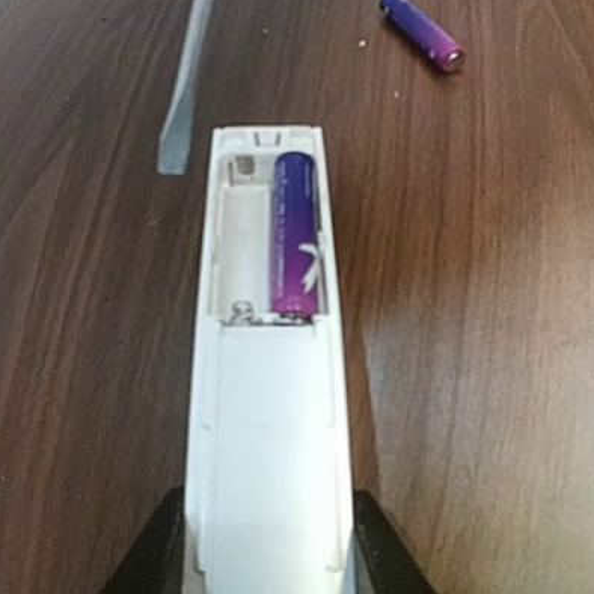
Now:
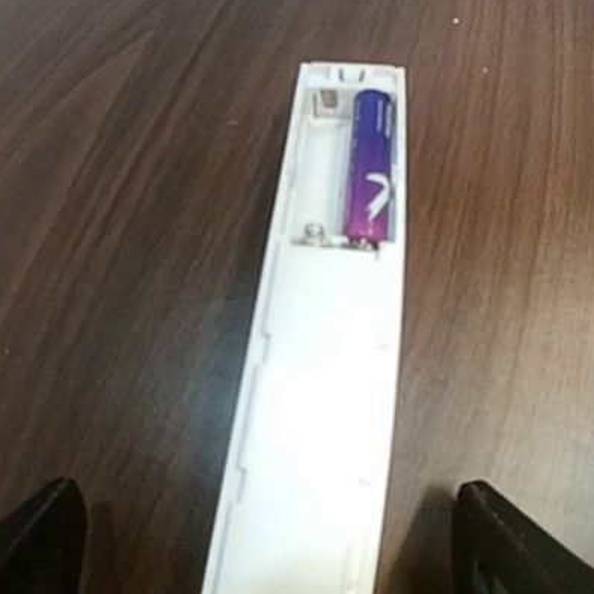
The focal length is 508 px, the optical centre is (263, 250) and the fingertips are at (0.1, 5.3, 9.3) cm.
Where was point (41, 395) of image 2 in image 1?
[36, 513]
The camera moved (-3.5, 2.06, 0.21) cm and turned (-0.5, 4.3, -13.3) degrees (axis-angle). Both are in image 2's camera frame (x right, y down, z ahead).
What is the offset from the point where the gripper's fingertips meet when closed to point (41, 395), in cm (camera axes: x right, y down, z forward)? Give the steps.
In image 1: (36, 513)
Lens distortion: too large to triangulate
Depth by eye ≈ 11.9 cm
Right of the camera ≈ -5.7 cm
Down from the camera ≈ 3.8 cm
From the fingertips = (right, down, depth) - fingertips = (-5.7, 3.8, 11.9) - (0.1, 5.3, 9.3) = (-5.8, -1.5, 2.6) cm
Would the fingertips close on that exact spot? no
